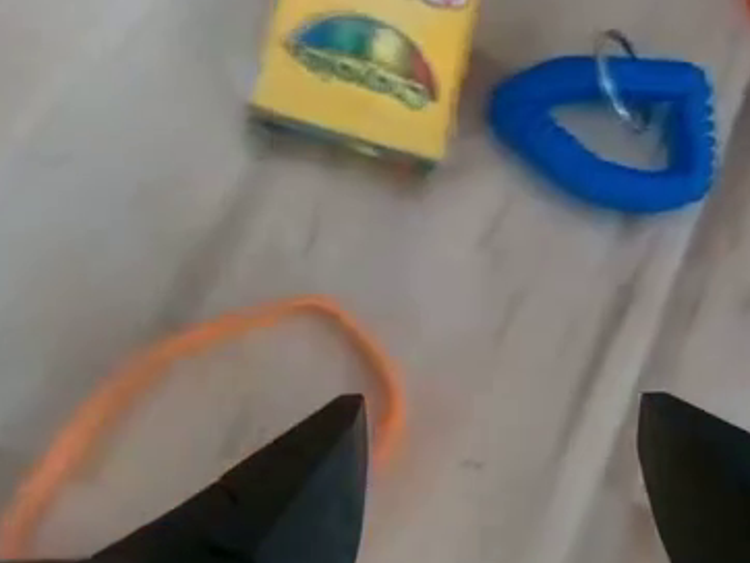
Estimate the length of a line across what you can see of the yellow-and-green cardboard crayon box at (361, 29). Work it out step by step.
Physical span ≈ 3.8 cm
Opposite edges: (274, 12), (469, 51)
Span in pixels = √((469 − 274)² + (51 − 12)²) = 199 px
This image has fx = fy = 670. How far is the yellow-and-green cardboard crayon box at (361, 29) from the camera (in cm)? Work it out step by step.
Distance = focal length × physical span / span in pixels = 670 × 3.8 / 199 = 12.8 cm
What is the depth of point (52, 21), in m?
0.122
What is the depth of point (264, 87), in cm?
12.0
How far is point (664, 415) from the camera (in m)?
0.096
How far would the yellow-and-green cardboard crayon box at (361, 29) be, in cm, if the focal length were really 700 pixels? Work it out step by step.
Distance = focal length × physical span / span in pixels = 700 × 3.8 / 199 = 13.4 cm
